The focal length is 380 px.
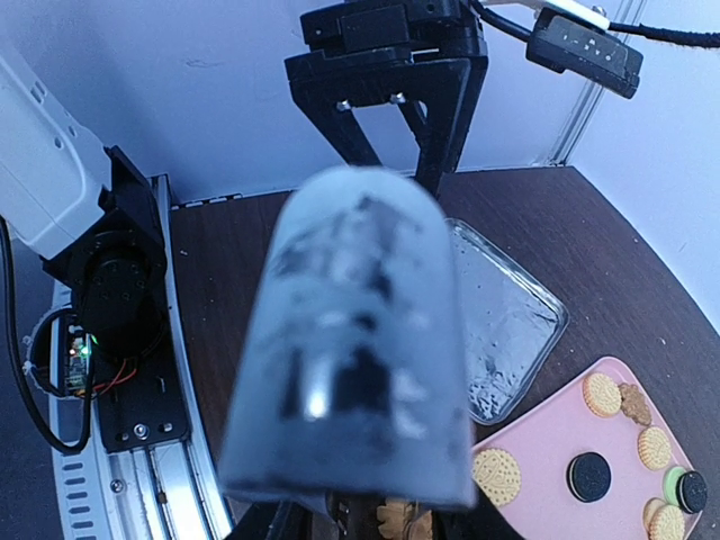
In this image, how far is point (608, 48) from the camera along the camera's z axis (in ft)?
0.40

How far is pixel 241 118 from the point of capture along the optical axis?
0.41m

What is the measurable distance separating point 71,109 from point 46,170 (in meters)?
0.27

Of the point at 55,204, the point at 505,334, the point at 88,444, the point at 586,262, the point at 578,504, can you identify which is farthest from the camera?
the point at 586,262

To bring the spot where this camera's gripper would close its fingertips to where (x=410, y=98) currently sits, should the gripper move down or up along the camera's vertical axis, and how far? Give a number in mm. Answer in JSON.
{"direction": "up", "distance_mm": 114}

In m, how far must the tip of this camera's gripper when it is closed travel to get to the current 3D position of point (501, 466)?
0.22

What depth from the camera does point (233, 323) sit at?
0.31 meters

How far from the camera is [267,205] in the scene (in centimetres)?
41.4

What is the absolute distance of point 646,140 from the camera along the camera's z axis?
0.53m

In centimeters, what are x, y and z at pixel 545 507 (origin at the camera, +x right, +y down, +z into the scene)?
(14.5, 19.5, 24.3)

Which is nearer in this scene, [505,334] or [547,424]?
[547,424]

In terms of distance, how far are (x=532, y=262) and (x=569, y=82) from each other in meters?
0.38

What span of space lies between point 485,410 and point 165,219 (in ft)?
1.20

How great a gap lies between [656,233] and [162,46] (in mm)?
785

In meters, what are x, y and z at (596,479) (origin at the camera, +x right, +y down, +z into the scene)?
(0.199, 0.183, 0.252)

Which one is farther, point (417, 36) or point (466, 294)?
point (466, 294)

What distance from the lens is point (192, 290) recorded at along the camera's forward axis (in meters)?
0.32

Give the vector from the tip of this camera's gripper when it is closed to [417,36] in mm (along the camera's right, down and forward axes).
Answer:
(19, -147, 41)

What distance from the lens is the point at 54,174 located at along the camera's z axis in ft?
0.44

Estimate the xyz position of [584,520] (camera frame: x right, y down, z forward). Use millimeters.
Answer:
(185, 214, 236)

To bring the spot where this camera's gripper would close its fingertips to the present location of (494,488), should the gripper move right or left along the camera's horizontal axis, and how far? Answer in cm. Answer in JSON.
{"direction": "right", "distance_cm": 9.5}

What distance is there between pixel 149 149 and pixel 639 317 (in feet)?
2.14

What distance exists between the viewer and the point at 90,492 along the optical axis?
18.8cm

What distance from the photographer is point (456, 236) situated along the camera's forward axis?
435mm

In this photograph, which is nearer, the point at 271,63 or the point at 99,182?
the point at 99,182

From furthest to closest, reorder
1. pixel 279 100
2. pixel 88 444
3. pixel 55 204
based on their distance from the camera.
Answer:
1. pixel 279 100
2. pixel 88 444
3. pixel 55 204

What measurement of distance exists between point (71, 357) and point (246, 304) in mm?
168
